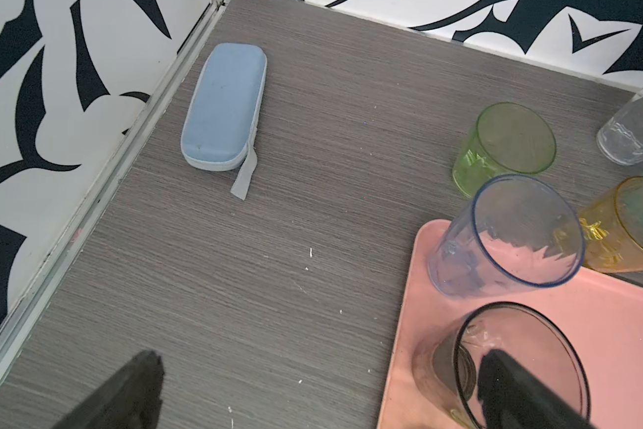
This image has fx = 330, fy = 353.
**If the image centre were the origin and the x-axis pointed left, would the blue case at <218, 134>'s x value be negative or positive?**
positive

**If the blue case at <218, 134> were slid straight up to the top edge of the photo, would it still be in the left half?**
yes

